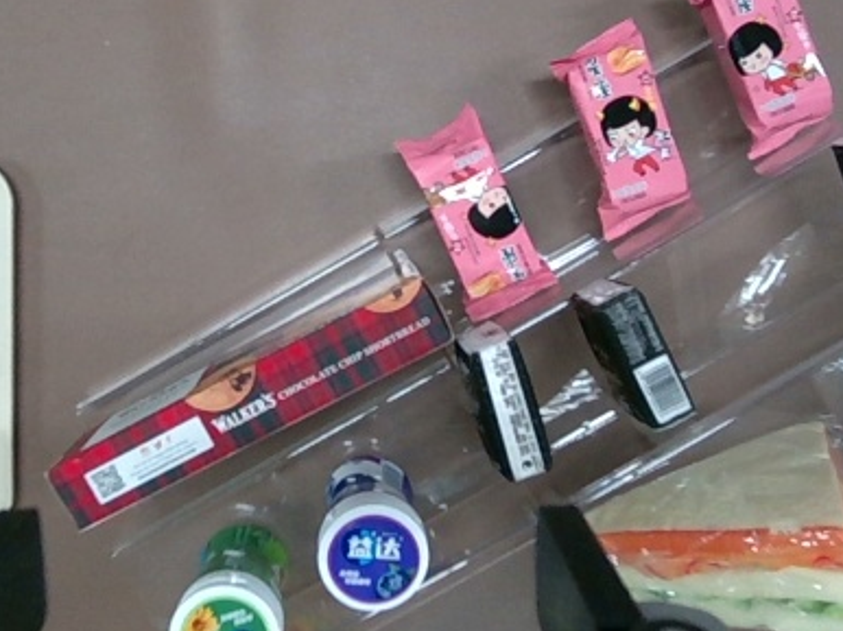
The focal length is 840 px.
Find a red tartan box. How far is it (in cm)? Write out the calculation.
Location: (250, 409)
Edges: (58, 490), (436, 300)
Apparent size = sqrt((436 - 58)^2 + (490 - 300)^2) = 423 px
Real size: about 23.5 cm
Distance = focal length * real size / apparent size = 840 * 23.5 / 423 = 46.7 cm
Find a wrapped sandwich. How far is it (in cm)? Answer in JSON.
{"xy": [756, 540], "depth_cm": 35.5}
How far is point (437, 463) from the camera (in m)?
0.57
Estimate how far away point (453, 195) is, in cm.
50.5
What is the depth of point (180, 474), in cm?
46.5
